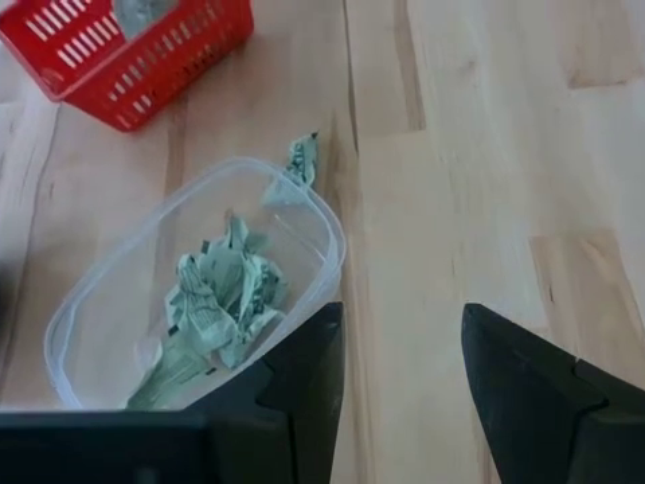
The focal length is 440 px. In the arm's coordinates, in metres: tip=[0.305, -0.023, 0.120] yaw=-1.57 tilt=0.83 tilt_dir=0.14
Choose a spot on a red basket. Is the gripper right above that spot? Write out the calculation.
Red basket: at (117, 78)
Spot straight below the gripper: (424, 392)
Gap right in the picture ≈ -0.177 m
Gap up in the picture ≈ 0.185 m
Picture right, in the arm's axes = (cos(yaw), sin(yaw)) = (cos(-1.57), sin(-1.57)) = (0.001, -1.000)
Picture up, in the arm's axes = (-sin(yaw), cos(yaw)) = (1.000, 0.001)
Move = gap right × picture right + gap up × picture up = -0.177 × (0.001, -1.000) + 0.185 × (1.000, 0.001) = (0.185, 0.177) m
New position = tip + move = (0.305, -0.023) + (0.185, 0.177) = (0.490, 0.154) m
Length of the move = √(0.185² + 0.177²) = 0.256 m
Lined up (within 0.02 m)? 0.256 ≥ 0.02, so no
